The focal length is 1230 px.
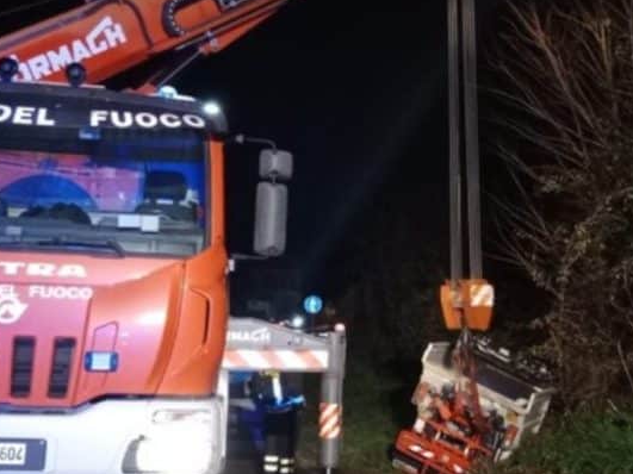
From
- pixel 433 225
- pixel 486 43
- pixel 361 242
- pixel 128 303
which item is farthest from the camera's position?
pixel 361 242

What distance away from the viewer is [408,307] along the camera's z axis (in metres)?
21.0

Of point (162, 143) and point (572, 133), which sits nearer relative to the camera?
point (162, 143)

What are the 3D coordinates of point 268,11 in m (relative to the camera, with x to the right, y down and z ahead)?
(-0.47, -2.23, 12.11)

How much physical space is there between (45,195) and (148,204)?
59 centimetres

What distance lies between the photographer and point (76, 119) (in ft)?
23.7

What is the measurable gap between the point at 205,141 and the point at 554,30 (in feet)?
22.2

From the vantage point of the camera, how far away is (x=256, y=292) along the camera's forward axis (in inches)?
633

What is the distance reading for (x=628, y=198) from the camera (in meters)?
10.3

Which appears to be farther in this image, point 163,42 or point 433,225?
point 433,225

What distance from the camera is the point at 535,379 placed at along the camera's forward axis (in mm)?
11364

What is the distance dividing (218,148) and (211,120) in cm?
17

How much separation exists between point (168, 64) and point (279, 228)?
4841 millimetres

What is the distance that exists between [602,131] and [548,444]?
3360mm

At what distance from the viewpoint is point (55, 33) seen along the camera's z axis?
10.8 m

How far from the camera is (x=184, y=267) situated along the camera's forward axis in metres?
6.84

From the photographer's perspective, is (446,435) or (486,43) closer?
(446,435)

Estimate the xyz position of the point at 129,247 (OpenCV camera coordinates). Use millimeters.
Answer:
(-1039, 55, 6922)

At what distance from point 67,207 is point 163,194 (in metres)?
0.55

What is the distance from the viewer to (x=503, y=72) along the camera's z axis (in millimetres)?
14179

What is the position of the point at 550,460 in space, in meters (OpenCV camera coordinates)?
(1.93, 1.85, 10.10)

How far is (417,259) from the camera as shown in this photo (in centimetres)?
2114

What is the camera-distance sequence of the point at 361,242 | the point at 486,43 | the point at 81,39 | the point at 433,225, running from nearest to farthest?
the point at 81,39 < the point at 486,43 < the point at 433,225 < the point at 361,242
